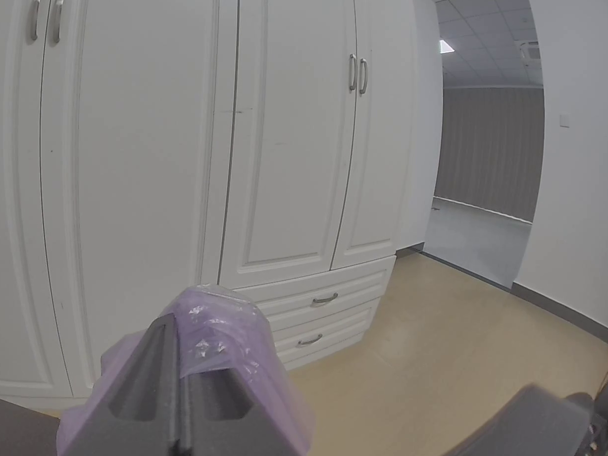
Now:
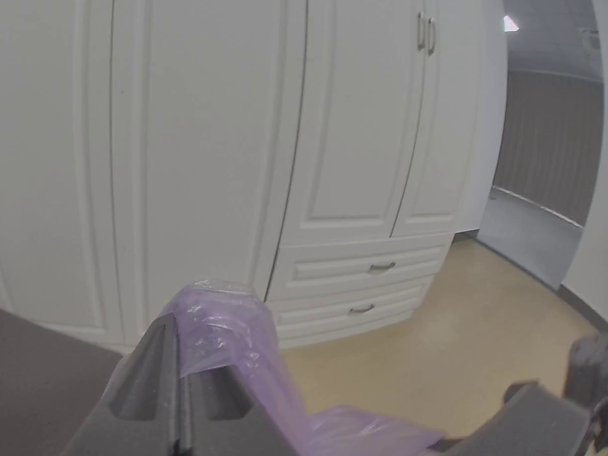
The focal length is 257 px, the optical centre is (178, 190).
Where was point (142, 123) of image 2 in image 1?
[72, 182]
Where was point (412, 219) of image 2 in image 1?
[350, 251]
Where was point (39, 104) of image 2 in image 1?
out of view
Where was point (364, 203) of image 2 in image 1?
[300, 243]
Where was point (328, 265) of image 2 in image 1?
[270, 304]
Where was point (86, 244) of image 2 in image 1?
[24, 301]
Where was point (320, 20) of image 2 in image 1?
[249, 71]
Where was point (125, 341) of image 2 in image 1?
[73, 394]
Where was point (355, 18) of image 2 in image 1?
[285, 67]
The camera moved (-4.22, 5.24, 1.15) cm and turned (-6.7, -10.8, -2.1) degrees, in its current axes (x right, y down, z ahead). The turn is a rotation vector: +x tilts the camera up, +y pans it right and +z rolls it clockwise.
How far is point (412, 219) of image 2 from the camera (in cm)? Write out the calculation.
Same point in image 1: (350, 251)
Lens distortion: too large to triangulate
Estimated depth ≈ 63.2 cm
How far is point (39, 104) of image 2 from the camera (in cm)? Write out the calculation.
Same point in image 1: out of view, so can't triangulate
Estimated depth ≈ 47.3 cm
